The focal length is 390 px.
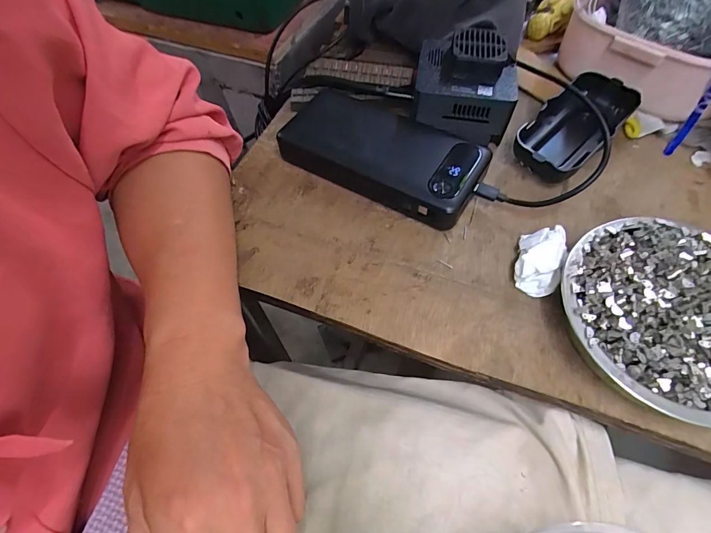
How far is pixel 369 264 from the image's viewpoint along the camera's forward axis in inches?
10.49

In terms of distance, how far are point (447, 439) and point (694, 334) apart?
144 millimetres

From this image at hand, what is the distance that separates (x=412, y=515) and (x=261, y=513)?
9.0 centimetres

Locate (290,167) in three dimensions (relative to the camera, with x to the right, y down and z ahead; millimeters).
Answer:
(-52, -80, 315)

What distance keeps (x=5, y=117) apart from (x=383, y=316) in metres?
0.21

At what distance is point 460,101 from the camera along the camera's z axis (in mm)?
283

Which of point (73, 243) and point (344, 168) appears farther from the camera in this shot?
point (344, 168)

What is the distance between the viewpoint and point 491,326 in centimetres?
24.1

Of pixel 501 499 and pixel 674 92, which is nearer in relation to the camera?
pixel 501 499

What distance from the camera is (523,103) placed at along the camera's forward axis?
0.34m

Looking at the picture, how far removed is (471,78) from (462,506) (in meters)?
0.28

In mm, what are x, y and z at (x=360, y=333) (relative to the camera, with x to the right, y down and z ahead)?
(3, 42, 247)

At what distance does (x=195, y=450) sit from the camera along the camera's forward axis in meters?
0.17

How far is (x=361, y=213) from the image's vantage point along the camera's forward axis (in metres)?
0.29

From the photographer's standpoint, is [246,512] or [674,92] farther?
[674,92]

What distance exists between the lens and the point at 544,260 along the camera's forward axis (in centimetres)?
24.1

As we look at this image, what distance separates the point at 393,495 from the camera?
8.60 inches

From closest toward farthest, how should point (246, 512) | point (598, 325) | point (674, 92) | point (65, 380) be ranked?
point (246, 512), point (598, 325), point (65, 380), point (674, 92)

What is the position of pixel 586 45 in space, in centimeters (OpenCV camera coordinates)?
(18.6, -17.8, 31.5)

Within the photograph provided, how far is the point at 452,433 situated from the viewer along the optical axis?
239 millimetres

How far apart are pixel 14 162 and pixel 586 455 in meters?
0.34

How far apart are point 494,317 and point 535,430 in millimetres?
70

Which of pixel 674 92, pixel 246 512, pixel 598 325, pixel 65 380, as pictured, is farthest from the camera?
pixel 674 92
